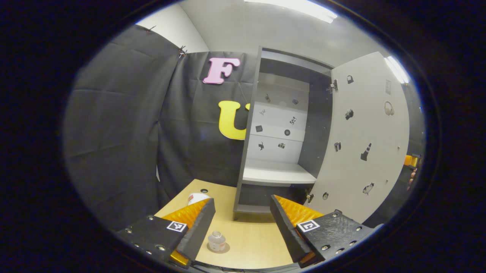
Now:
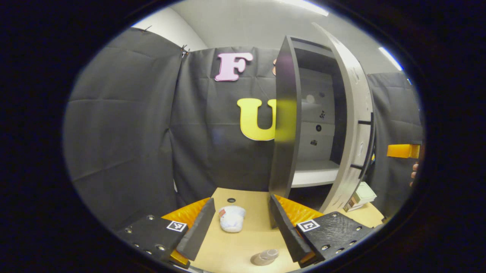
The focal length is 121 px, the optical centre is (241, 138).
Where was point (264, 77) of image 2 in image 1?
[246, 82]
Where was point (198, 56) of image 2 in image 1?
[192, 58]
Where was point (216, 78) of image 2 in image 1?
[204, 80]
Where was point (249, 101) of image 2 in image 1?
[229, 104]
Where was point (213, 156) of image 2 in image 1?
[192, 149]
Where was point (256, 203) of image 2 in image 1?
[225, 196]
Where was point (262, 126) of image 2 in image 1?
[237, 126]
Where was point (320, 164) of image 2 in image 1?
[286, 166]
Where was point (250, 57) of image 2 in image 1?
[238, 63]
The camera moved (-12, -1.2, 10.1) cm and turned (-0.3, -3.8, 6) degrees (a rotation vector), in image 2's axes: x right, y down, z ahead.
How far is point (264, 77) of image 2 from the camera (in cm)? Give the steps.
In image 1: (246, 82)
Lens distortion: too large to triangulate
Estimated depth ≈ 77.9 cm
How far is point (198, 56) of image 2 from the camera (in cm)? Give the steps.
In image 1: (192, 58)
Lens distortion: too large to triangulate
Estimated depth ≈ 75.4 cm
